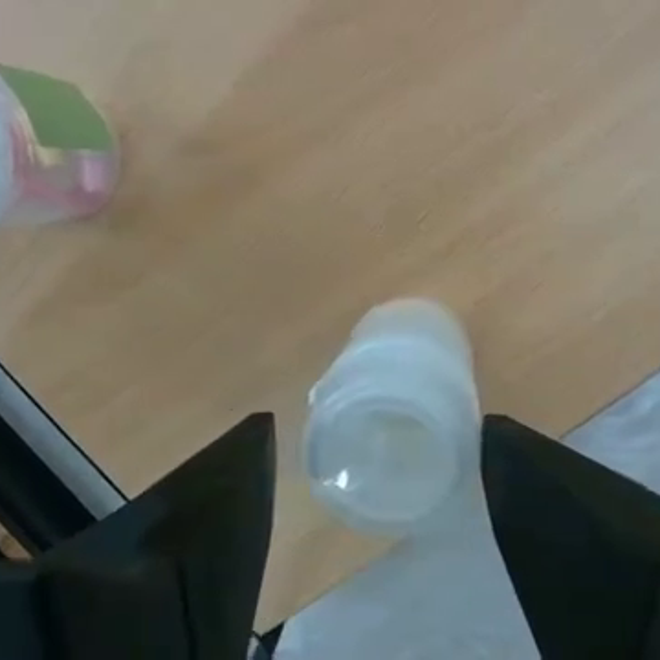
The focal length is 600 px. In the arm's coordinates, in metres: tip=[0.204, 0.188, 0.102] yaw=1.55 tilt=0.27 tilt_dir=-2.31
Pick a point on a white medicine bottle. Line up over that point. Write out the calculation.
White medicine bottle: at (389, 420)
Where the gripper would land: (381, 439)
Gap right in the picture ~ 0.002 m
Gap up in the picture ~ 0.004 m
Picture right, in the arm's axes = (cos(yaw), sin(yaw)) = (cos(1.55), sin(1.55)) = (0.021, 1.000)
Picture up, in the arm's axes = (-sin(yaw), cos(yaw)) = (-1.000, 0.021)
Move = gap right * picture right + gap up * picture up = 0.002 * (0.021, 1.000) + 0.004 * (-1.000, 0.021) = (-0.004, 0.002) m
Goal = tip + move = (0.204, 0.188) + (-0.004, 0.002) = (0.200, 0.190) m
Distance to move = sqrt((-0.004)**2 + 0.002**2) = 0.004 m
Lined up before moving (within 0.02 m)? 0.004 < 0.02, so yes
